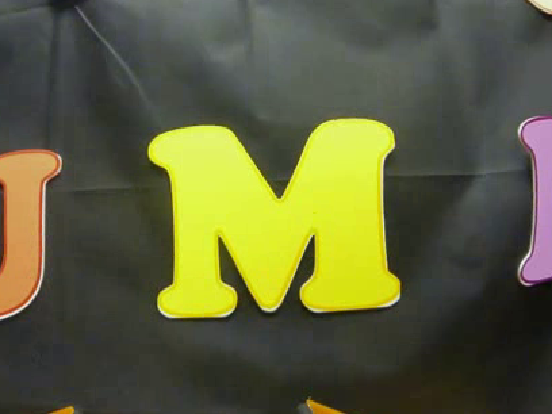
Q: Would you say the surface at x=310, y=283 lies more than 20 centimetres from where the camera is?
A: yes
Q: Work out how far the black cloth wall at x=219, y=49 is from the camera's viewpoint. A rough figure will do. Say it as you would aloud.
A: thirty-six centimetres
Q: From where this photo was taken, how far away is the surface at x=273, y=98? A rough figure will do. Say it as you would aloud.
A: thirty-six centimetres
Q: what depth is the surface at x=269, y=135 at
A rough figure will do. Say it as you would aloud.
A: thirty-six centimetres
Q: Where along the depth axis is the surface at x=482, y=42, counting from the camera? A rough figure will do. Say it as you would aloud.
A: thirty-nine centimetres
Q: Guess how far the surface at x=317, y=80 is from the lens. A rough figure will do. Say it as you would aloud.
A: thirty-seven centimetres
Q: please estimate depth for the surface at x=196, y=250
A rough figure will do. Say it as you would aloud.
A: thirty-five centimetres
